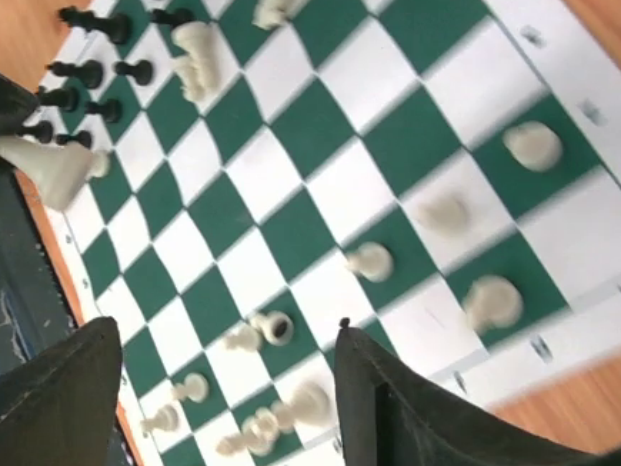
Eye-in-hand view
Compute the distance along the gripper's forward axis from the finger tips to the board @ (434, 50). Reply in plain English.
Roughly 15.0cm ahead of the tips.
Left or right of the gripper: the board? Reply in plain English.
Right, no doubt.
